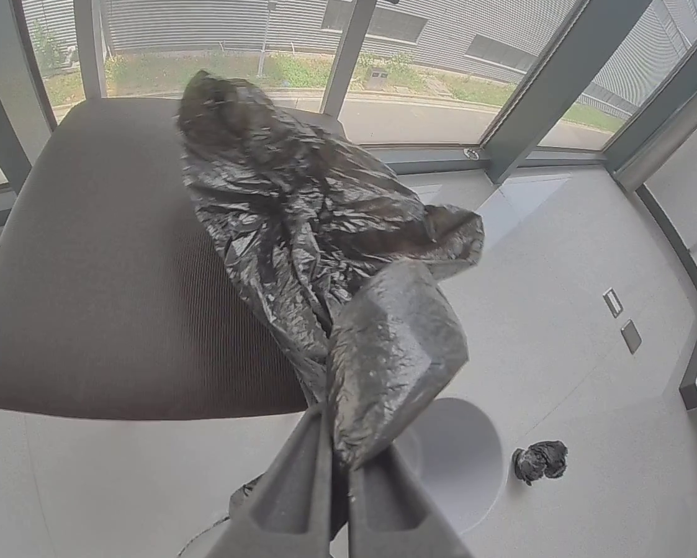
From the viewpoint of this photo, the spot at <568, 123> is 52.3 in away.
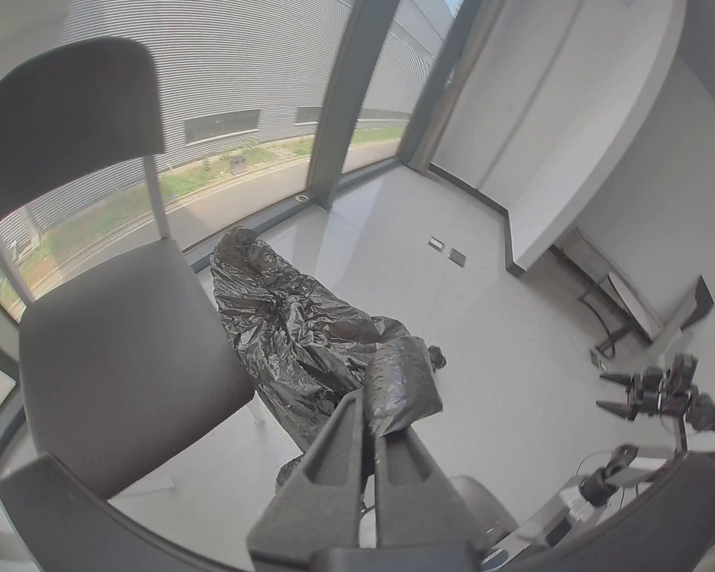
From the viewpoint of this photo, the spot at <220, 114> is 23.4 in away.
